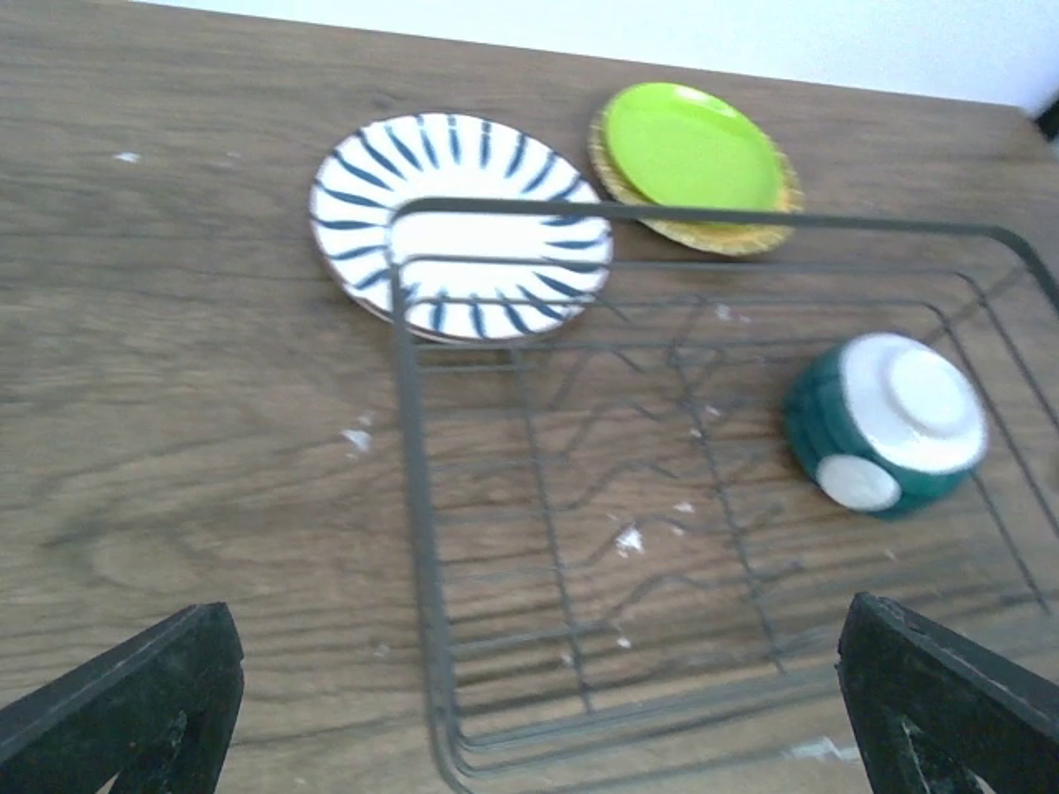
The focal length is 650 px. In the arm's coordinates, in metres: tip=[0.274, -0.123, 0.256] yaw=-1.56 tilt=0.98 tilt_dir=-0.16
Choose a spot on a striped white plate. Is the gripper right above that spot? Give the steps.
Striped white plate: at (406, 157)
Where the gripper would land: (418, 735)
Offset right in the picture ≈ -0.039 m
Offset up in the picture ≈ 0.365 m
Picture right, in the arm's axes = (cos(yaw), sin(yaw)) = (cos(-1.56), sin(-1.56)) = (0.011, -1.000)
Picture up, in the arm's axes = (-sin(yaw), cos(yaw)) = (1.000, 0.011)
Move = offset right * picture right + offset up * picture up = -0.039 * (0.011, -1.000) + 0.365 * (1.000, 0.011) = (0.365, 0.043) m
New position = tip + move = (0.274, -0.123) + (0.365, 0.043) = (0.639, -0.080) m
Distance to move = sqrt(0.365^2 + 0.043^2) = 0.368 m
Lined up (within 0.02 m)? 0.368 >= 0.02, so no
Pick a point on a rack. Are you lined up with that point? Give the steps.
Rack: at (637, 579)
Where the gripper would land: (418, 735)
Offset right in the picture ≈ 0.116 m
Offset up in the picture ≈ 0.079 m
Picture right, in the arm's axes = (cos(yaw), sin(yaw)) = (cos(-1.56), sin(-1.56)) = (0.011, -1.000)
Picture up, in the arm's axes = (-sin(yaw), cos(yaw)) = (1.000, 0.011)
Move = offset right * picture right + offset up * picture up = 0.116 * (0.011, -1.000) + 0.079 * (1.000, 0.011) = (0.080, -0.115) m
New position = tip + move = (0.274, -0.123) + (0.080, -0.115) = (0.354, -0.238) m
Distance to move = sqrt(0.080^2 + (-0.115)^2) = 0.140 m
Lined up (within 0.02 m)? 0.140 >= 0.02, so no
